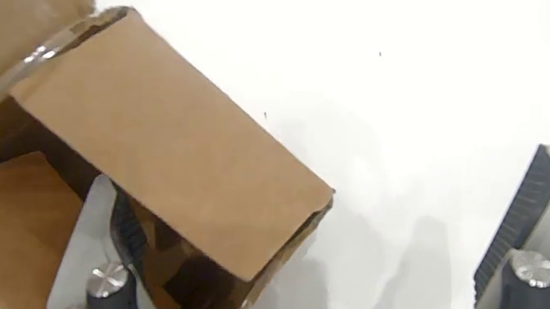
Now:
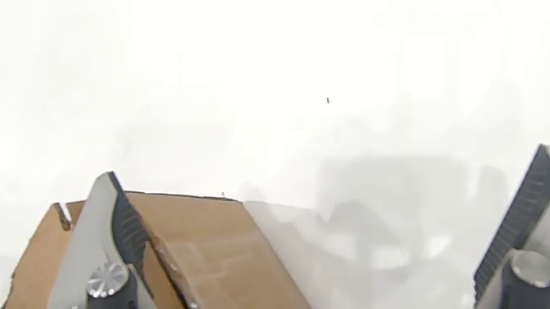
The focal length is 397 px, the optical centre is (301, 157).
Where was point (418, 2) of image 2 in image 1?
[460, 2]
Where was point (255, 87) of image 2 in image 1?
[311, 33]
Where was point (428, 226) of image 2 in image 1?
[473, 165]
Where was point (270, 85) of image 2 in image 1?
[327, 34]
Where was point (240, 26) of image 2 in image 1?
out of view
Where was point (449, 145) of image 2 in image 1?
[488, 105]
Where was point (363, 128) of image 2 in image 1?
[414, 81]
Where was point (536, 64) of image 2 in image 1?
out of view
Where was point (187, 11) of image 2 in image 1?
out of view
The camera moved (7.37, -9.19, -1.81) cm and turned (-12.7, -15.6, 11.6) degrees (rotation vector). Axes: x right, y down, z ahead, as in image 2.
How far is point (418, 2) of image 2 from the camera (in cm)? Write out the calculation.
Match in image 1: (460, 2)
Lens distortion: small
Corrected for the turn = (460, 2) rotated by (12.7, 15.6, -11.6) degrees = (582, -204)
Parallax in y = -204 - 2 = -206 px
Pixels from centre = -204 - 157 = -361 px
Depth = (focal length * move down - pixels from centre * move ahead) / parallax = (397 * (-9.19) - (-361) * (-1.81)) / (-206) = (-3648.43 - 653.41) / (-206) = -4301.84 / (-206) = 20.9 cm
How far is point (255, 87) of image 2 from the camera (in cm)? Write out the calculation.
Match in image 1: (311, 33)
Lens distortion: small
Corrected for the turn = (311, 33) rotated by (12.7, 15.6, -11.6) degrees = (390, -91)
Parallax in y = -91 - 87 = -178 px
Pixels from centre = -91 - 157 = -248 px
Depth = (focal length * move down - pixels from centre * move ahead) / parallax = (397 * (-9.19) - (-248) * (-1.81)) / (-178) = (-3648.43 - 448.88) / (-178) = -4097.31 / (-178) = 23.0 cm
